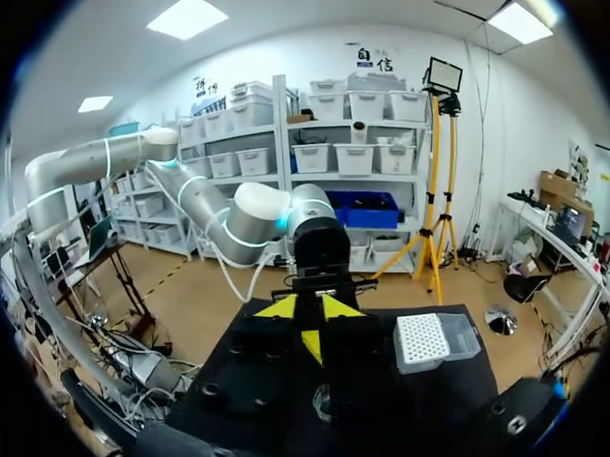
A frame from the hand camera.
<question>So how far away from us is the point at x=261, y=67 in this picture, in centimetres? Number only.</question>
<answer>169.6</answer>
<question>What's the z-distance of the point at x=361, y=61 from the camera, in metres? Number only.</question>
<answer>1.474</answer>
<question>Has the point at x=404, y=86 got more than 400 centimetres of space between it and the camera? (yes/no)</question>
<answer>No.</answer>
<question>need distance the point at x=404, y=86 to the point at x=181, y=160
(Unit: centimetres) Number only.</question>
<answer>241.3</answer>
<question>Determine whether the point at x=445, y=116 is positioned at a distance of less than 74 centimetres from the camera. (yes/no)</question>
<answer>No.</answer>
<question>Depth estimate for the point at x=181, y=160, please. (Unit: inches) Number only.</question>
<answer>70.7</answer>
